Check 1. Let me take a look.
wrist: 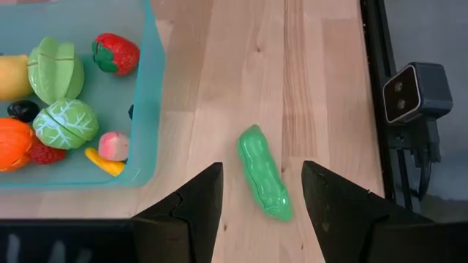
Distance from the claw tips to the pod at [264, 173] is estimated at 9 cm.
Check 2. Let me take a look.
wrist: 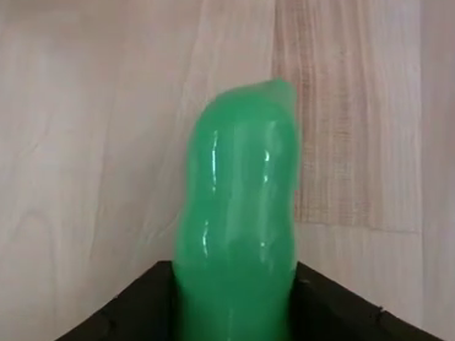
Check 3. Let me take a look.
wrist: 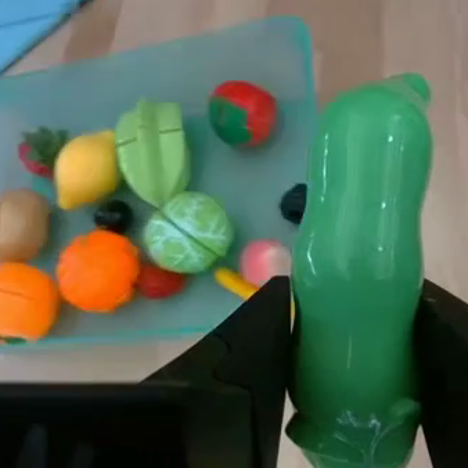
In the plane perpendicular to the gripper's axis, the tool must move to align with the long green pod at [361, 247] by 0 cm to the right and 2 cm up.
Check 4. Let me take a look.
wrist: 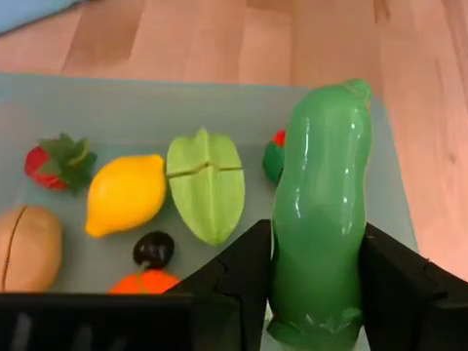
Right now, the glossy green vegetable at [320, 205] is 3 cm from the gripper tips.
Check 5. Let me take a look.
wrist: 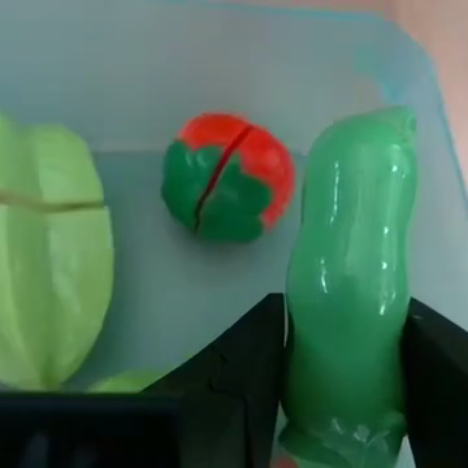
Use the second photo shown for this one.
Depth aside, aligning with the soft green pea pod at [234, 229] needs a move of 0 cm to the right and 2 cm up.
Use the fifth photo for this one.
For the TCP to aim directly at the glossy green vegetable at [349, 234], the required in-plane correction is 0 cm to the right and 3 cm up.
